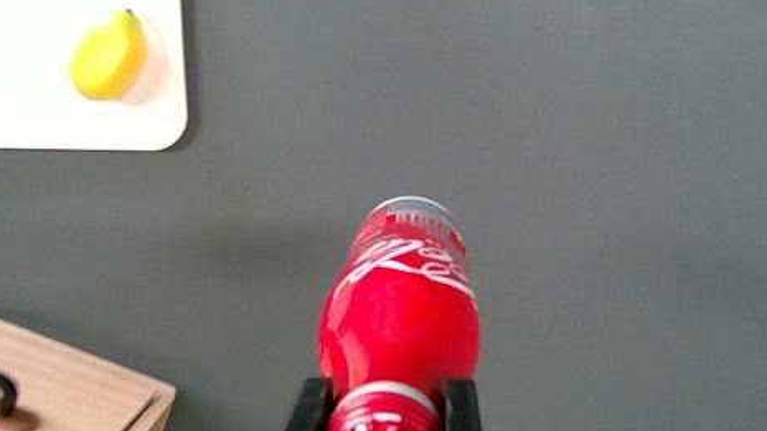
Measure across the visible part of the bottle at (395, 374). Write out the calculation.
True span ~ 3.8 cm
Edges: (323, 374), (470, 375)
Span in the image = sqrt((470 - 323)**2 + (375 - 374)**2) = 147 px
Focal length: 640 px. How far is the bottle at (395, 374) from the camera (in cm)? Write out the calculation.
Depth = focal length * true span / span in the image = 640 * 3.8 / 147 = 16.5 cm
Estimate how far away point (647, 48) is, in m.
0.575
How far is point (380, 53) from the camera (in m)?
0.578
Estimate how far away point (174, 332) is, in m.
0.635
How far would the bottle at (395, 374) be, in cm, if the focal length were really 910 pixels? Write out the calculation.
Depth = focal length * true span / span in the image = 910 * 3.8 / 147 = 23.5 cm
